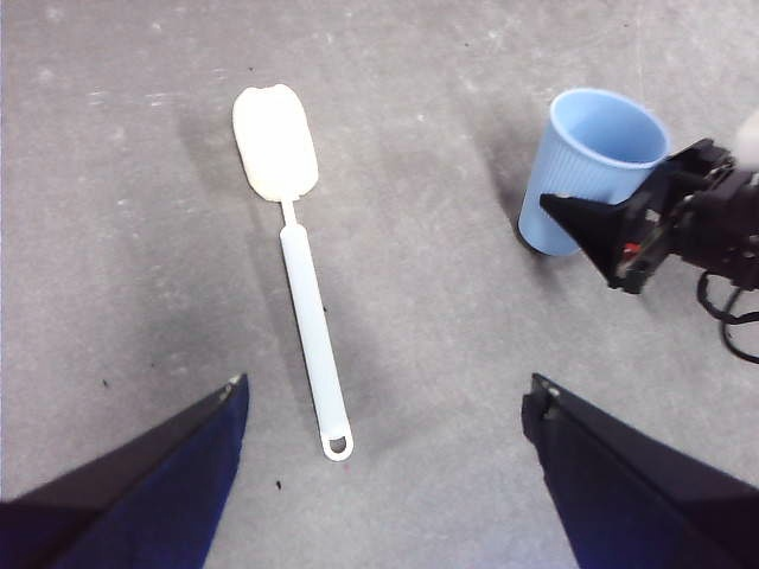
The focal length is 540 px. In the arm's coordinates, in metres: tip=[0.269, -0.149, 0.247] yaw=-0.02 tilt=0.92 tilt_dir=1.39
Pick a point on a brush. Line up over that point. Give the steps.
Brush: pixel (303, 273)
Where the gripper would land: (307, 536)
Offset right in the image ≈ -0.018 m
Offset up in the image ≈ 0.164 m
Image right, in the arm's axes = (cos(yaw), sin(yaw)) = (cos(-0.02), sin(-0.02)) = (1.000, -0.020)
Image up, in the arm's axes = (-sin(yaw), cos(yaw)) = (0.020, 1.000)
Move = offset right × image right + offset up × image up = -0.018 × (1.000, -0.020) + 0.164 × (0.020, 1.000) = (-0.015, 0.164) m
Target = tip + move = (0.269, -0.149) + (-0.015, 0.164) = (0.254, 0.015) m
Length of the move = √((-0.015)² + 0.164²) = 0.165 m
Lined up before the move (within 0.02 m)? 0.165 ≥ 0.02, so no
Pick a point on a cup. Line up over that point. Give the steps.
Cup: pixel (587, 166)
Where the gripper would land: (307, 536)
Offset right in the image ≈ 0.160 m
Offset up in the image ≈ 0.216 m
Image right, in the arm's axes = (cos(yaw), sin(yaw)) = (cos(-0.02), sin(-0.02)) = (1.000, -0.020)
Image up, in the arm's axes = (-sin(yaw), cos(yaw)) = (0.020, 1.000)
Move = offset right × image right + offset up × image up = 0.160 × (1.000, -0.020) + 0.216 × (0.020, 1.000) = (0.164, 0.213) m
Target = tip + move = (0.269, -0.149) + (0.164, 0.213) = (0.433, 0.064) m
Length of the move = √(0.164² + 0.213²) = 0.269 m
Lined up before the move (within 0.02 m)? 0.269 ≥ 0.02, so no
